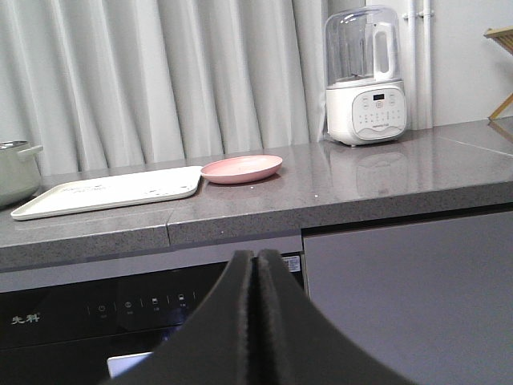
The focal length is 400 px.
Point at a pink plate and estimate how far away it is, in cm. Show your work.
Pixel: (225, 176)
Edge pixels: (202, 175), (281, 164)
Span in the image = sqrt((281 - 202)**2 + (175 - 164)**2) = 80 px
Physical span ~ 17.5 cm
Depth = focal length * physical span / span in the image = 400 * 17.5 / 80 = 87.5 cm
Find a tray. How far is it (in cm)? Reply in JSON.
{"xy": [122, 186], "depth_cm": 97.1}
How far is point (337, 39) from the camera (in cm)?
110.8
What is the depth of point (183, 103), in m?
1.241
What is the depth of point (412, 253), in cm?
69.1
